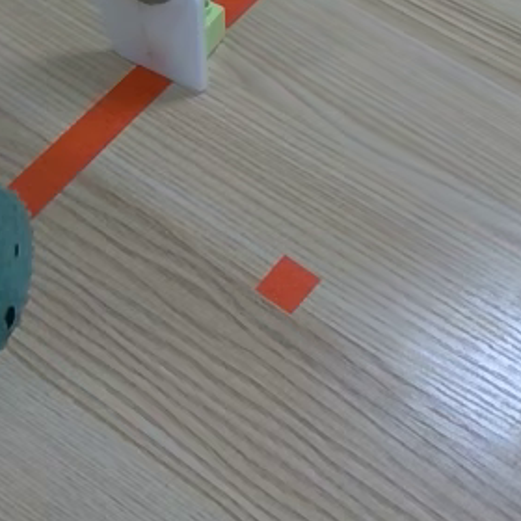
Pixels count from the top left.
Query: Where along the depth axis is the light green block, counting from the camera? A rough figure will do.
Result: about 352 millimetres
